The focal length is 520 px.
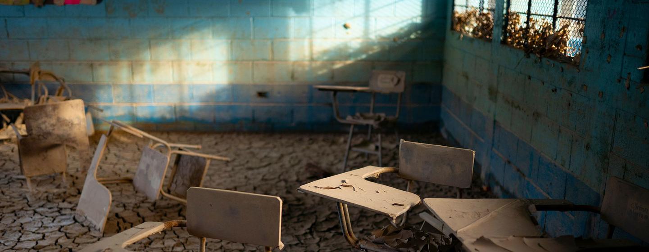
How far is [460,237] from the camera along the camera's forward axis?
1.91 m

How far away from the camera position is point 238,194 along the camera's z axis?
2068 millimetres

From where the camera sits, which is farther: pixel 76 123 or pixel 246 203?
pixel 76 123

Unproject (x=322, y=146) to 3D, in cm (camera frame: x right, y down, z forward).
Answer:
(-2, 23, 577)

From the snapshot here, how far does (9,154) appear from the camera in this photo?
533cm

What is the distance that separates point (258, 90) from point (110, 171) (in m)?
2.02

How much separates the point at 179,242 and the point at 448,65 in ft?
12.0

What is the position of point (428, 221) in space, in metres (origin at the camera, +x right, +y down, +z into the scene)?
(0.52, 0.48, 2.61)

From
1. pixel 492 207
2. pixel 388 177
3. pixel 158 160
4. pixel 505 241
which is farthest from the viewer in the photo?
pixel 388 177

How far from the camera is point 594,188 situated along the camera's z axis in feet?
9.20

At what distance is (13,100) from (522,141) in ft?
16.8

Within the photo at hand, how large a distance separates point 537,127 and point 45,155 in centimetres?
377

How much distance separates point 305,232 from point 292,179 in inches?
44.1

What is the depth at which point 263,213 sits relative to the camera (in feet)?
6.68

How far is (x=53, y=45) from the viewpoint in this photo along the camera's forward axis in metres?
6.01

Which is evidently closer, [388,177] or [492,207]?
[492,207]

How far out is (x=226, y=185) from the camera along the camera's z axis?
448 cm

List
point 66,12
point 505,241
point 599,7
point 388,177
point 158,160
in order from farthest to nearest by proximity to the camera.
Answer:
point 66,12 → point 388,177 → point 158,160 → point 599,7 → point 505,241

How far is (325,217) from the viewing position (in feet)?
12.6

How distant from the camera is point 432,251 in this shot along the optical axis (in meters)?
2.34

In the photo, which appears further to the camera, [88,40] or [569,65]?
[88,40]

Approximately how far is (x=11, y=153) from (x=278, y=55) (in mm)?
2973

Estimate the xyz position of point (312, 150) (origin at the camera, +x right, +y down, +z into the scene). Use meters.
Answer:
(-0.13, 0.26, 5.64)
